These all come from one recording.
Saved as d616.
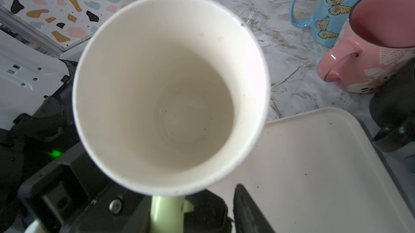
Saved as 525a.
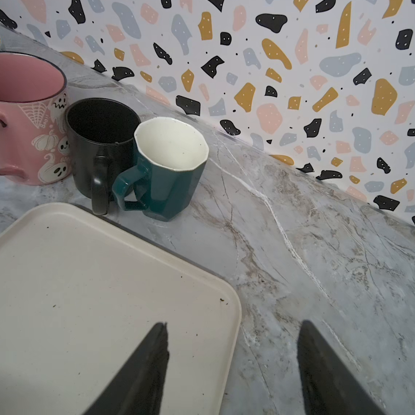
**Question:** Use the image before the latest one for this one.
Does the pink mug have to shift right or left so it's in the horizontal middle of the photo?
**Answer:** left

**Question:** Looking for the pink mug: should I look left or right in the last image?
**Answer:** left

